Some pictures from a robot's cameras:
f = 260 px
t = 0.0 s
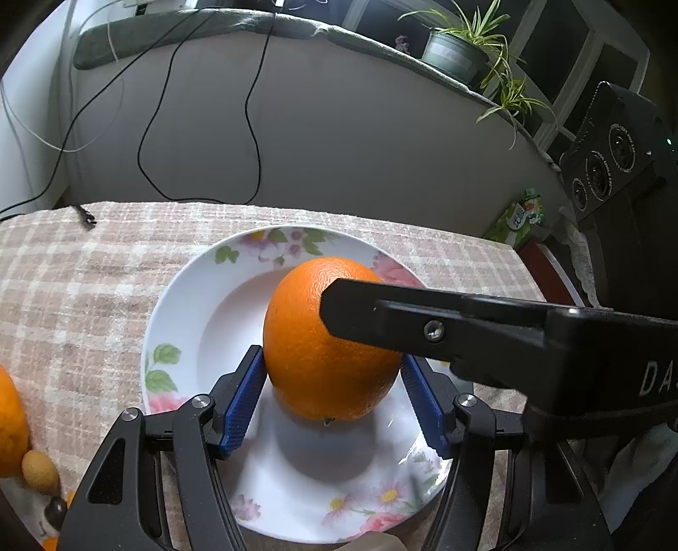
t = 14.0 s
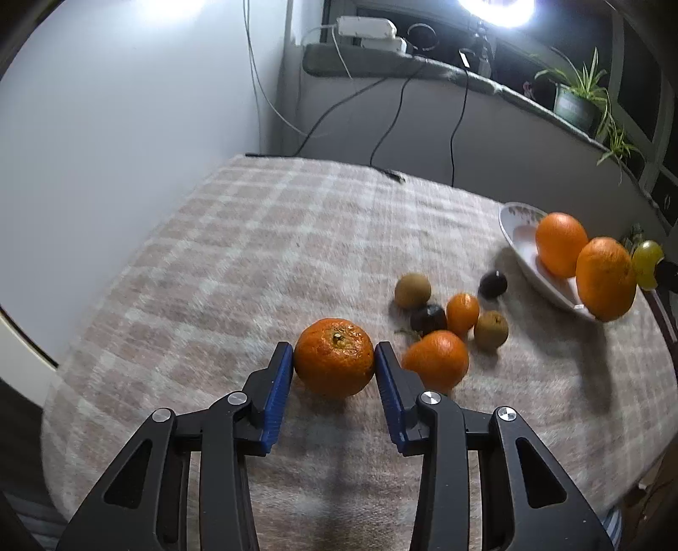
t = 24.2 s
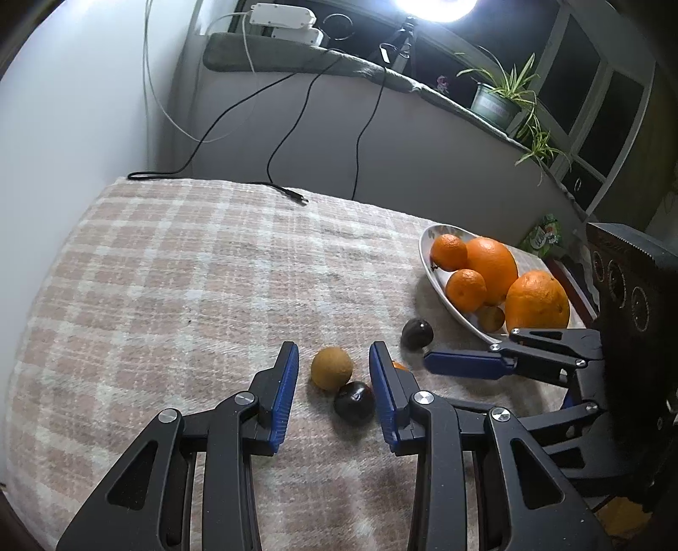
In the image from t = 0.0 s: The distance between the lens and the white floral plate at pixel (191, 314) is 12 cm.
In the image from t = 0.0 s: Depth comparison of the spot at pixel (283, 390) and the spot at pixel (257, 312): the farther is the spot at pixel (257, 312).
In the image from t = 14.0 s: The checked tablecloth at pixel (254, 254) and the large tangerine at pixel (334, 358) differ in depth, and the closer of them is the large tangerine.
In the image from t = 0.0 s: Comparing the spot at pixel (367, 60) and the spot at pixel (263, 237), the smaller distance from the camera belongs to the spot at pixel (263, 237).
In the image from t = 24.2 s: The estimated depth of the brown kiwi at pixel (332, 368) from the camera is 14 cm.
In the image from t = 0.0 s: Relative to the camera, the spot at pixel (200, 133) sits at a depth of 35 cm.
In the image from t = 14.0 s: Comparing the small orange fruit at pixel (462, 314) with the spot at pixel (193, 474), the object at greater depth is the small orange fruit at pixel (462, 314).
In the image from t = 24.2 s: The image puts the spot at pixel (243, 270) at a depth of 19 cm.
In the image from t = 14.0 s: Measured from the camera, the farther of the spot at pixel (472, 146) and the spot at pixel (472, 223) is the spot at pixel (472, 146).
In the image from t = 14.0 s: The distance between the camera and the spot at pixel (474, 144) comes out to 48 cm.
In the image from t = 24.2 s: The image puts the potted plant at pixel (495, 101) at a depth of 49 cm.
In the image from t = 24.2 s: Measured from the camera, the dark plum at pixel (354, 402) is 14 cm away.
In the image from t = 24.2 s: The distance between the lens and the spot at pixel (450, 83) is 92 cm.
